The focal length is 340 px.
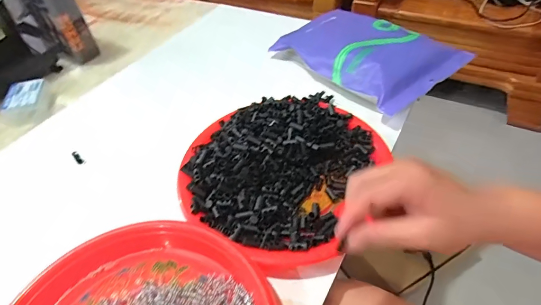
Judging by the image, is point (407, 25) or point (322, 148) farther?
point (407, 25)

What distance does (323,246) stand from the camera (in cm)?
34.2

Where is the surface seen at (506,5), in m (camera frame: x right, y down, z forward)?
(0.770, -0.478, 1.107)

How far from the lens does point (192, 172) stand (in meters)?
0.42

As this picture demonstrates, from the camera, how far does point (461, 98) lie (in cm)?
126.9

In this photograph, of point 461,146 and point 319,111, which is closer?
point 319,111

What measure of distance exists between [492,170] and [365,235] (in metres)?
1.37

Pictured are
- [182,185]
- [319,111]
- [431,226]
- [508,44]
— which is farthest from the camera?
[508,44]

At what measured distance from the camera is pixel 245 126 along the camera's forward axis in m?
0.45

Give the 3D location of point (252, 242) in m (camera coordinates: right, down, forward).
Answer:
(-0.019, 0.093, 0.351)

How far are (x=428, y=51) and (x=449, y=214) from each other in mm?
378

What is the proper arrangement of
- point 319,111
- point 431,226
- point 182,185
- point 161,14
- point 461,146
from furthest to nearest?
point 461,146, point 161,14, point 319,111, point 182,185, point 431,226

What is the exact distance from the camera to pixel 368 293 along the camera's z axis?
36.4 cm

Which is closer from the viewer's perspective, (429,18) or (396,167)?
(396,167)

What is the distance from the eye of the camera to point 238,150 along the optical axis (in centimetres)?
41.3

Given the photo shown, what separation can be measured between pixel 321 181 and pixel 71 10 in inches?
24.05

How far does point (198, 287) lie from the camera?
0.34m

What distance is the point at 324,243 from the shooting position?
0.35 metres

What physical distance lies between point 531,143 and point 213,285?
142.2cm

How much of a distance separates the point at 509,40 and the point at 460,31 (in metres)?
0.14

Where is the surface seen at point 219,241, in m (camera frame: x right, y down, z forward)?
(-0.053, 0.092, 0.351)

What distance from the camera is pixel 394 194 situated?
10.03 inches

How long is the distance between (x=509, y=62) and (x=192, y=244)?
4.022 ft
